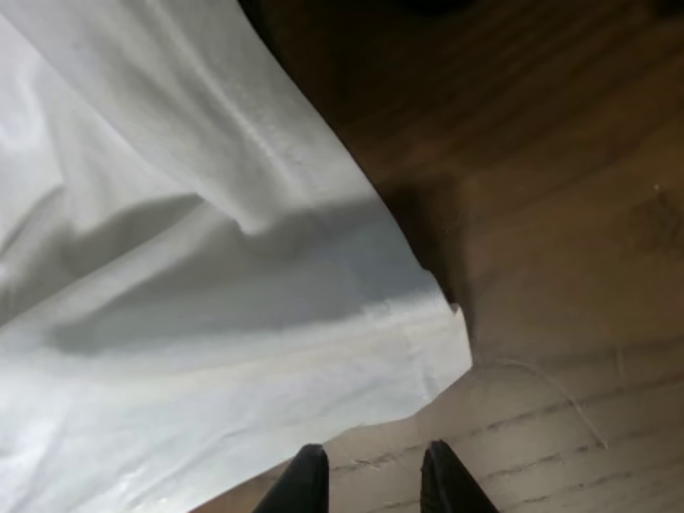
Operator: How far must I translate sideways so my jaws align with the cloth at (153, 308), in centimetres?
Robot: left: 6.4 centimetres
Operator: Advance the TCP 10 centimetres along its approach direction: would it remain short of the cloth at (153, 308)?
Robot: no
